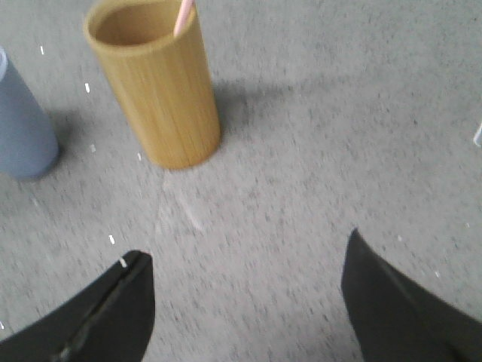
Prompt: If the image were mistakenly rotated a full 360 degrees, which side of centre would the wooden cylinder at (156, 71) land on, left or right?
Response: left

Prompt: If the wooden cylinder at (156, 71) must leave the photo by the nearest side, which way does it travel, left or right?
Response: left

